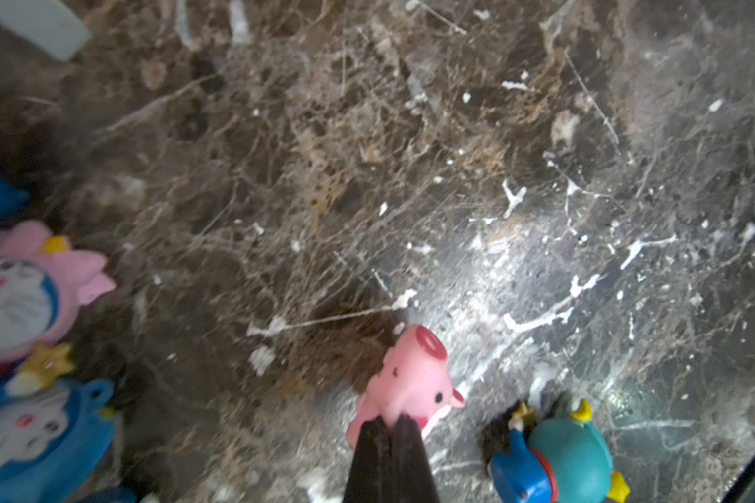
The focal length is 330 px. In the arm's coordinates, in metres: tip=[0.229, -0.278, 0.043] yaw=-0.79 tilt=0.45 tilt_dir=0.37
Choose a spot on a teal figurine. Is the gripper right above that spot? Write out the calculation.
Teal figurine: pixel (554, 466)
Where the gripper would land: (371, 379)
Error right in the image ~ 0.067 m
Error up in the image ~ -0.029 m
Image right, in the arm's axes = (cos(yaw), sin(yaw)) = (cos(-0.79), sin(-0.79)) = (0.704, -0.710)
Image up, in the arm's axes = (-sin(yaw), cos(yaw)) = (0.710, 0.704)
Move = error right * image right + error up * image up = 0.067 * (0.704, -0.710) + (-0.029) * (0.710, 0.704) = (0.027, -0.068) m
New position = tip + move = (0.229, -0.278) + (0.027, -0.068) = (0.256, -0.346) m
Length of the move = sqrt(0.027**2 + (-0.068)**2) = 0.073 m
Lined up (within 0.02 m)? 0.073 >= 0.02, so no
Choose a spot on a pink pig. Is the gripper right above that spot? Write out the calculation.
Pink pig: pixel (412, 388)
Where the gripper would land: (371, 379)
Error right in the image ~ 0.008 m
Error up in the image ~ 0.012 m, ignoring height (the point only appears below the landing spot because of the viewpoint)
Image right, in the arm's axes = (cos(yaw), sin(yaw)) = (cos(-0.79), sin(-0.79)) = (0.704, -0.710)
Image up, in the arm's axes = (-sin(yaw), cos(yaw)) = (0.710, 0.704)
Move = error right * image right + error up * image up = 0.008 * (0.704, -0.710) + 0.012 * (0.710, 0.704) = (0.014, 0.003) m
New position = tip + move = (0.229, -0.278) + (0.014, 0.003) = (0.243, -0.275) m
Length of the move = sqrt(0.014**2 + 0.003**2) = 0.014 m
Lined up (within 0.02 m)? 0.014 < 0.02, so yes
